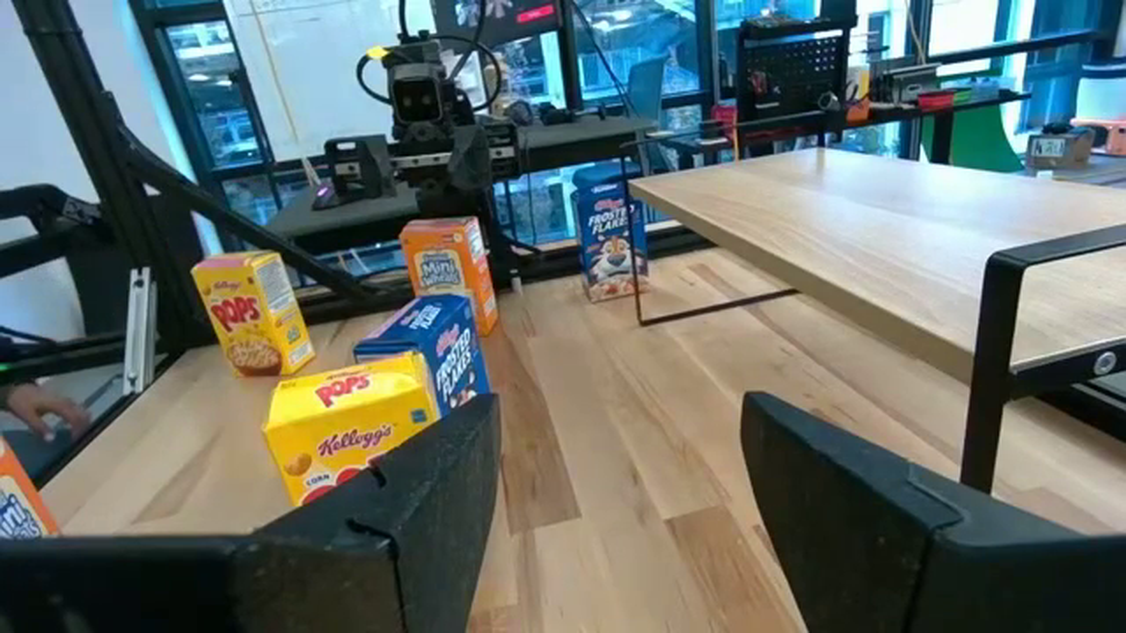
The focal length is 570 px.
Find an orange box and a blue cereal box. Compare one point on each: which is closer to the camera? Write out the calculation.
Orange box: pixel (444, 245), depth ~ 56.8 cm
Blue cereal box: pixel (604, 218), depth ~ 63.8 cm
Compare the depths: 56.8 < 63.8
Answer: orange box
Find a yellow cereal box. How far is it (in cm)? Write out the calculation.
Pixel: (243, 287)
Edges: (216, 329), (294, 298)
Apparent span = sqrt((294 - 216)**2 + (329 - 298)**2) = 84 px
True span ~ 8.3 cm
Depth = focal length * true span / apparent span = 570 * 8.3 / 84 = 56.3 cm
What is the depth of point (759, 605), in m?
0.271
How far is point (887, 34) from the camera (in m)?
3.360
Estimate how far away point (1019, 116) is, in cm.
353.9
